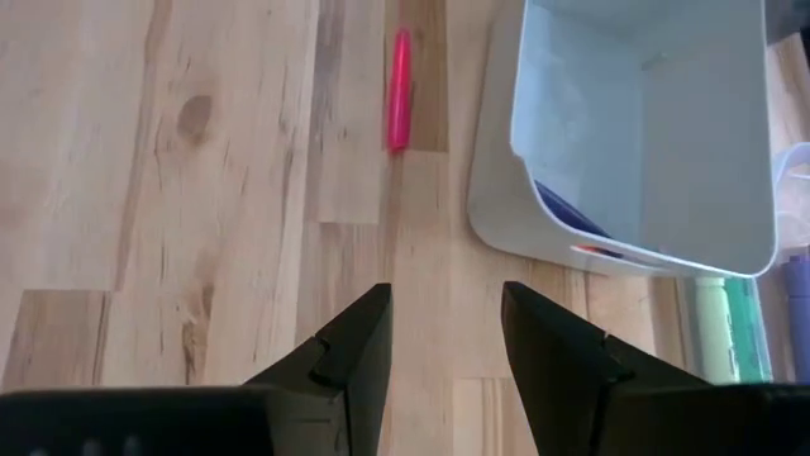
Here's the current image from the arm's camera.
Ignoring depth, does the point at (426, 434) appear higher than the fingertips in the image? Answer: no
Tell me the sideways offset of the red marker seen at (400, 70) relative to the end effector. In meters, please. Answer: left: 0.019 m
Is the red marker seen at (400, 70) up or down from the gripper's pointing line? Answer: up
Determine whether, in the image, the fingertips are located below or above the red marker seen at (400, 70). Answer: below
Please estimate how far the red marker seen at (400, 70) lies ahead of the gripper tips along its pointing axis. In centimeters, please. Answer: 19.1 cm
